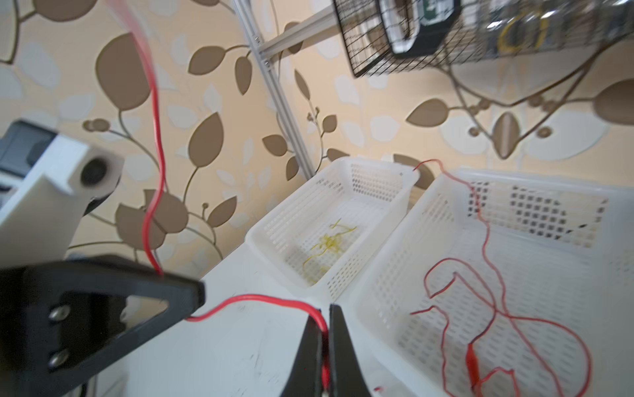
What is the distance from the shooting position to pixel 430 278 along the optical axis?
38.8 cm

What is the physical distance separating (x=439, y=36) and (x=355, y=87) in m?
0.30

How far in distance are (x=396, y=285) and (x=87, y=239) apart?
2.218 ft

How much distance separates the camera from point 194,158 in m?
0.62

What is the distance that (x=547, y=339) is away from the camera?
277mm

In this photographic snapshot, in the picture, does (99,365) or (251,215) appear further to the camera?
(251,215)

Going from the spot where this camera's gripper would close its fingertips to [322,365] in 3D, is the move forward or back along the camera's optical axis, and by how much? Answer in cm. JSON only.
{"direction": "back", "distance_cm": 3.0}

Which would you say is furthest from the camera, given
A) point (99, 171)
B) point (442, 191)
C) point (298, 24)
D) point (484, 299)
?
point (298, 24)

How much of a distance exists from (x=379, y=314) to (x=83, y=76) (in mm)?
711

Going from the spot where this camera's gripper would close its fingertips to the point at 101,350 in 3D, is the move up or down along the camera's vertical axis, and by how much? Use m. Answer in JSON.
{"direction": "down", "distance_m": 0.030}

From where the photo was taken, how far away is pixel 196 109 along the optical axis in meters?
0.60

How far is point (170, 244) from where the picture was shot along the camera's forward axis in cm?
62.0

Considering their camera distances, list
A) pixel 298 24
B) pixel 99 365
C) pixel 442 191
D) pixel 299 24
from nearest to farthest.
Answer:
pixel 99 365 → pixel 442 191 → pixel 299 24 → pixel 298 24

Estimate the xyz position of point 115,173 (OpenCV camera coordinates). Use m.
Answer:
(-0.154, -0.013, 0.163)

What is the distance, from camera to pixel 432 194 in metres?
0.41

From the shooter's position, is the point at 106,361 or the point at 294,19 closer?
the point at 106,361

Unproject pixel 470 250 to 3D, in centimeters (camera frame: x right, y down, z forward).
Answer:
(26.4, 9.9, 40.3)

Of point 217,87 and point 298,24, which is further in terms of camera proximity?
point 217,87

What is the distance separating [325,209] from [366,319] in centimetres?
34.4

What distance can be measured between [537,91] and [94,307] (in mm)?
502

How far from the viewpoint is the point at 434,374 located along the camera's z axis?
291 mm

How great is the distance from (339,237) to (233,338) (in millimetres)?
296

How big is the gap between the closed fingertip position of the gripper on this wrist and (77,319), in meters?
0.14

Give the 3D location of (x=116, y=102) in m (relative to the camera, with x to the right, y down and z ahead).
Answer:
(-0.466, -0.188, 0.496)

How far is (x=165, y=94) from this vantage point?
549 millimetres

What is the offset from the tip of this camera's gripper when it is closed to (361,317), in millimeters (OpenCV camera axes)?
(49, 101, 194)

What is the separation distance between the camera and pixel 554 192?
338 mm
